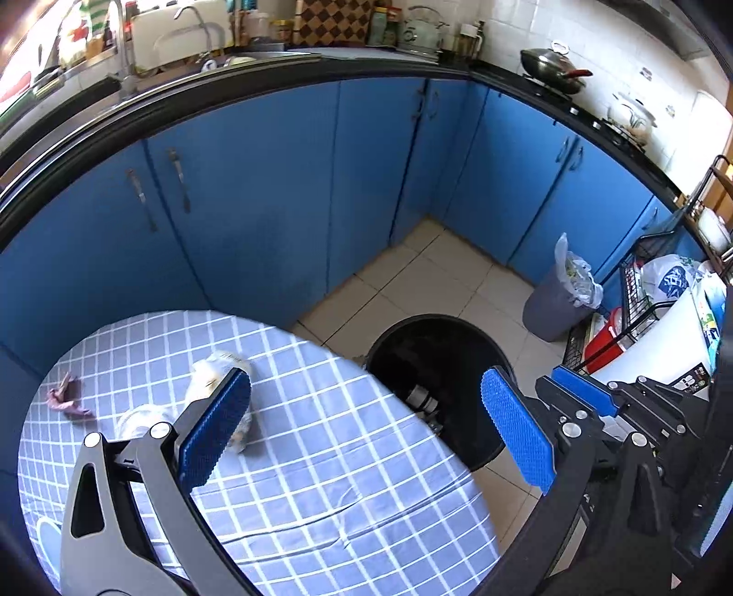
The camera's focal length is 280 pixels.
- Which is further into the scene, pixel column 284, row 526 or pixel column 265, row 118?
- Pixel column 265, row 118.
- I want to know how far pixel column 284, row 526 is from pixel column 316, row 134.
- Around 59.9 cm.
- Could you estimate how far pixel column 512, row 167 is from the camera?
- Around 92.4 cm.
